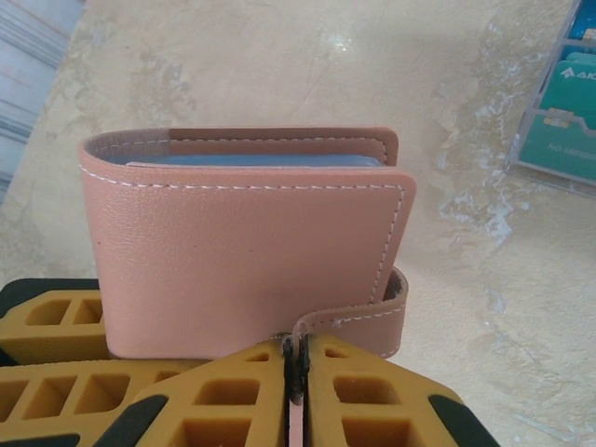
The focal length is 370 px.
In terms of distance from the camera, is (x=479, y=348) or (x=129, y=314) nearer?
(x=129, y=314)

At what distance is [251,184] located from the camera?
7.0cm

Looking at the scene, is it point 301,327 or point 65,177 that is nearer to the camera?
point 301,327

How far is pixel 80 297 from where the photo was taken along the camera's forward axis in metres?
0.116

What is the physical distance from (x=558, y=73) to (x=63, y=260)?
0.449 metres

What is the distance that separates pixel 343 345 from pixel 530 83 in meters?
0.221

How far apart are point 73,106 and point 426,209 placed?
42.8 centimetres

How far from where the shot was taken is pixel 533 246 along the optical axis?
8.06 inches

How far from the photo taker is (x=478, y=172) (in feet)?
0.737

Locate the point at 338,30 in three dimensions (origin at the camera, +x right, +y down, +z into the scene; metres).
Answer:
(0.034, -0.152, 0.290)

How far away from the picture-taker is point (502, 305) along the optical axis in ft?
0.676

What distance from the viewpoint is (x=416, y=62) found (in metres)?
0.256

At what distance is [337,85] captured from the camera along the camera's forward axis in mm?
281

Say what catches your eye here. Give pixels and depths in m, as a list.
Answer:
- card holder (243, 262): 0.079 m

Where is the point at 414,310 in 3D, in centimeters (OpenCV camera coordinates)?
(7.4, 5.5, 22.6)

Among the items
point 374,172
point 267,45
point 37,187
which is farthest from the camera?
point 37,187

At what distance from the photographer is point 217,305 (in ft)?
0.281

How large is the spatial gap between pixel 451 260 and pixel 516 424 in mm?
92
